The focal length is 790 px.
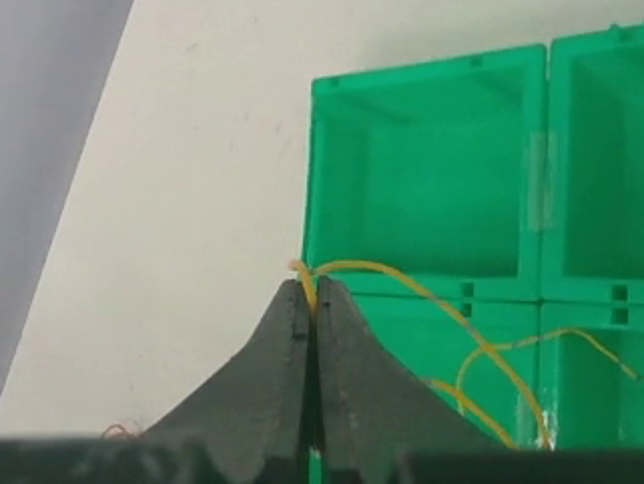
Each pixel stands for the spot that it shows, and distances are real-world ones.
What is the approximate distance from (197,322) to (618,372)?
1.041 feet

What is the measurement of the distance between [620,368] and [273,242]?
0.837 feet

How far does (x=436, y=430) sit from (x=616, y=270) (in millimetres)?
334

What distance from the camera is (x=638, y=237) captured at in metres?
0.392

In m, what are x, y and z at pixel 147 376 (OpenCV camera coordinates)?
(-0.138, 0.106, 0.625)

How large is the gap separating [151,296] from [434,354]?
0.880 ft

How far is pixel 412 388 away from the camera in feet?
0.306

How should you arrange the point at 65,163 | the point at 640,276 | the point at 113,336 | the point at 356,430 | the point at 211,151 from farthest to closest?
the point at 65,163 > the point at 113,336 > the point at 211,151 > the point at 640,276 > the point at 356,430

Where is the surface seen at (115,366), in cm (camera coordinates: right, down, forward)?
(-17.1, 10.2, 65.1)

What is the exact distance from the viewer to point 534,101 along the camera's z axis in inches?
14.18

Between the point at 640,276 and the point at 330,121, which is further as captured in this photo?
the point at 330,121

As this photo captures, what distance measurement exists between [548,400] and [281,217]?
26.6cm

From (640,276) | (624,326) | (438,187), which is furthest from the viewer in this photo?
(438,187)

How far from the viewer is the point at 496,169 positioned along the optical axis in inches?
17.66

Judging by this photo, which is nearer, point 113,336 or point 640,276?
point 640,276

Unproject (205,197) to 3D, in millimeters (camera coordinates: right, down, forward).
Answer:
(-90, -35, 608)

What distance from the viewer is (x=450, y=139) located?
1.541ft

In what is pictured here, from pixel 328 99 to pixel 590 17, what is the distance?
15.4cm

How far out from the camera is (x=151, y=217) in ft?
2.124

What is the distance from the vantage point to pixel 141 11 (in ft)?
2.280

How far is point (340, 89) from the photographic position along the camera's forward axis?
43.8 cm

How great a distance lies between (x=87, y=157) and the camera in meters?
0.718

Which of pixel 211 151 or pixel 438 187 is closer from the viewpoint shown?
pixel 438 187
